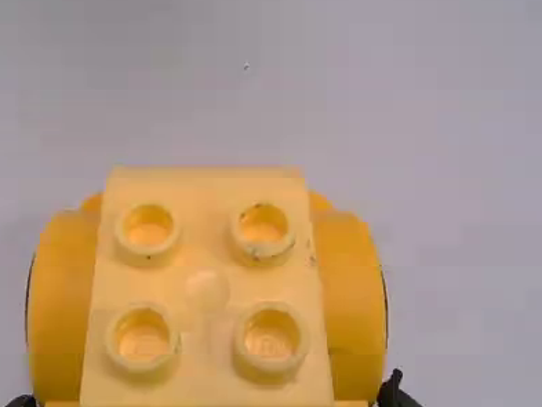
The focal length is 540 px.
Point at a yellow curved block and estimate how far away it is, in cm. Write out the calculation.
Pixel: (355, 315)
Opposite edges: (342, 212), (366, 400)
Apparent size = √((366 - 342)² + (400 - 212)²) = 190 px
Physical size ≈ 3.1 cm
Depth = focal length · physical size / apparent size = 540 · 3.1 / 190 = 8.8 cm
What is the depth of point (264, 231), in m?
0.080
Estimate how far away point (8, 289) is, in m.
0.118
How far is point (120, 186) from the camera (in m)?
0.084
